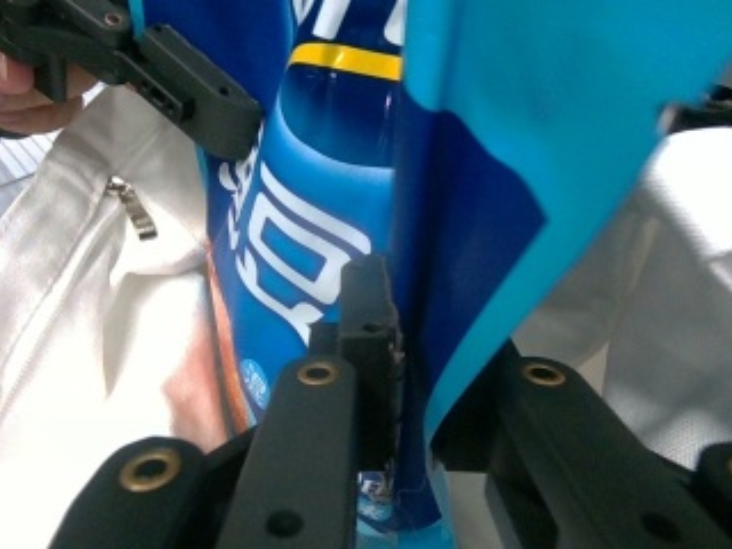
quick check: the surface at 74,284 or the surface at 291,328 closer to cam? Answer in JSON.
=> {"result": "surface at 291,328"}
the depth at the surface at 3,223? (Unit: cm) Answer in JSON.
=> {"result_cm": 18.1}
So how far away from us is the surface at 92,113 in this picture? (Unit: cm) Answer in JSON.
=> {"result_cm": 21.7}
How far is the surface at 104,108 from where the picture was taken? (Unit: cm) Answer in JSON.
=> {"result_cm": 21.9}
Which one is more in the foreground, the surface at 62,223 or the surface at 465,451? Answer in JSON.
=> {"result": "surface at 465,451"}
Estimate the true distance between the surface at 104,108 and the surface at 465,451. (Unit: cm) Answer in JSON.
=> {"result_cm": 21.9}
